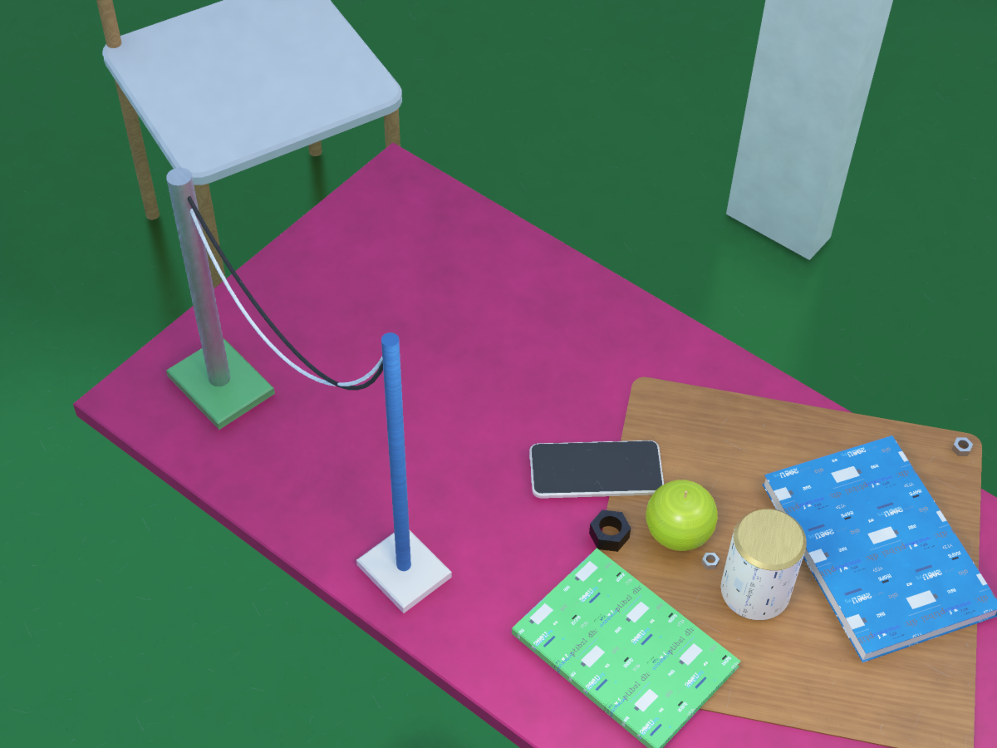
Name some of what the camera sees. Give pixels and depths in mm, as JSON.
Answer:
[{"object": "phone", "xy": [595, 469], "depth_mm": 1776}]

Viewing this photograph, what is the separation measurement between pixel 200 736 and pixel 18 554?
49.9 centimetres

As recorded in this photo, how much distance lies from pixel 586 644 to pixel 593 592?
0.063 m

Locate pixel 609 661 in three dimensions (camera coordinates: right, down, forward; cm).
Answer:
(11.4, 29.4, 162.3)

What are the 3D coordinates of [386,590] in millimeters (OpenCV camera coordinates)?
(-118, 229, 1672)

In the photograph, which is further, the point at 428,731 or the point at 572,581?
the point at 428,731

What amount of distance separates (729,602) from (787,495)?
0.151m

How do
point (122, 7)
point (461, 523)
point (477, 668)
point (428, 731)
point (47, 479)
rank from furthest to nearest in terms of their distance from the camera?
point (122, 7) > point (47, 479) > point (428, 731) > point (461, 523) > point (477, 668)

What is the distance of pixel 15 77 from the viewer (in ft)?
11.723

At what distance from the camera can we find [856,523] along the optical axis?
5.654 ft

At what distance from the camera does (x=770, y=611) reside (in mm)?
1652

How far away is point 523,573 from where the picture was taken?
1.703 metres

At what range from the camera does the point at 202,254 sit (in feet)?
5.456

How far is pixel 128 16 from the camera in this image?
3.711 metres

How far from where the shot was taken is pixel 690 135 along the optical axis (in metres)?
3.492

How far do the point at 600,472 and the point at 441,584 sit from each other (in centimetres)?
22.5

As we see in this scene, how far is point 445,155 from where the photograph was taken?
3.440m

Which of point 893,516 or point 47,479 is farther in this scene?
point 47,479
